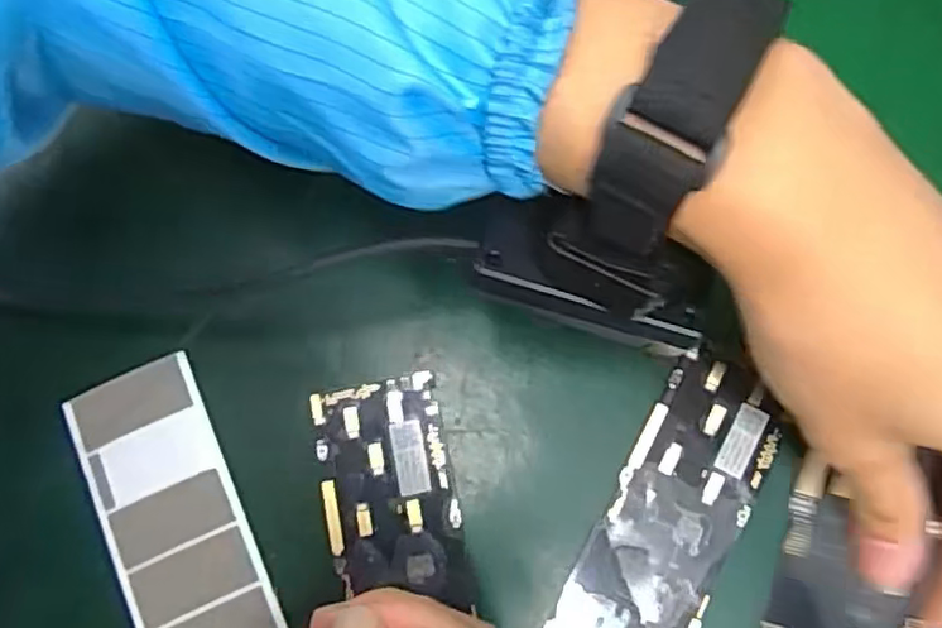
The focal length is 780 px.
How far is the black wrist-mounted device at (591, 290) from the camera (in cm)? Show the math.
Opposite edges: (481, 230), (707, 311)
Physical size ≈ 6.8 cm
Size in the image = √((707 - 481)² + (311 - 230)²) = 240 px
Distance from the camera = focal length × physical size / size in the image = 780 × 6.8 / 240 = 22.1 cm
